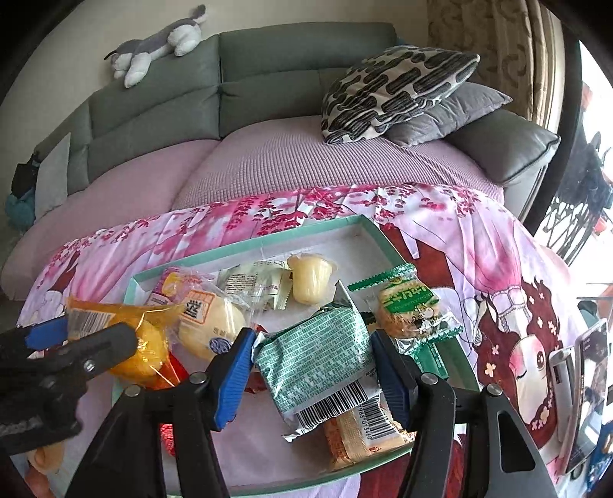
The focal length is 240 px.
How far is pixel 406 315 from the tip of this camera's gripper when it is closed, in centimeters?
7.1

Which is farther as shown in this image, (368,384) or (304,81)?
(304,81)

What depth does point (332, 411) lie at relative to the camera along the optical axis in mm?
94

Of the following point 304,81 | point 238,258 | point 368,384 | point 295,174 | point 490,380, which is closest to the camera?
point 368,384

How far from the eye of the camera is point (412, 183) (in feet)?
1.216

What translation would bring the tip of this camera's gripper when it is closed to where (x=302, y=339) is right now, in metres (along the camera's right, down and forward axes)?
(-0.005, -0.003, -0.020)

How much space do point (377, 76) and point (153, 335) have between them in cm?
58.8

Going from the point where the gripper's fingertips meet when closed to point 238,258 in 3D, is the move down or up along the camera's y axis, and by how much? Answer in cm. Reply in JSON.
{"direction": "up", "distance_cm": 5.0}

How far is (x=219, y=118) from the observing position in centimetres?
74.6

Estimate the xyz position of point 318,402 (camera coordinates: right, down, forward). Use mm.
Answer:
(3, 59, 95)

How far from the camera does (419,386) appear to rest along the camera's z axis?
7.0 cm

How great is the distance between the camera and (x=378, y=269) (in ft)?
0.784

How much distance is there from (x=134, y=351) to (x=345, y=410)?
0.364 ft

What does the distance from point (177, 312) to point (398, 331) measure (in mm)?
161

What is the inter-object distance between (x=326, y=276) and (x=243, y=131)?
0.702m

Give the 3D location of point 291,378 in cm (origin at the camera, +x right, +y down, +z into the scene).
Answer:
(-0.9, 4.9, 10.0)

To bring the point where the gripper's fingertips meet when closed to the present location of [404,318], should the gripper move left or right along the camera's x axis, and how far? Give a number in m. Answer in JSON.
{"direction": "right", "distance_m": 0.064}

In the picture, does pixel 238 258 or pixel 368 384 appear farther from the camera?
pixel 238 258

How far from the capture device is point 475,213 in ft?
1.005

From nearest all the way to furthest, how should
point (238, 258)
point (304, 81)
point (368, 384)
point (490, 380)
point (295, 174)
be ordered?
point (368, 384), point (490, 380), point (238, 258), point (295, 174), point (304, 81)

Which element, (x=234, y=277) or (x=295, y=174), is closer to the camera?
(x=234, y=277)

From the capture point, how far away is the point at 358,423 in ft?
0.387

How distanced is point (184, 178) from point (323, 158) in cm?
39.2

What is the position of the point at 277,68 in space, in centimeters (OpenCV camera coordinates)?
(-13.2, -80.0, 67.4)

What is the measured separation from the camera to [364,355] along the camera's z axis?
10.3 centimetres

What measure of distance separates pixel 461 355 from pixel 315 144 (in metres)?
0.476

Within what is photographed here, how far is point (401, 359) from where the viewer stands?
0.281 feet
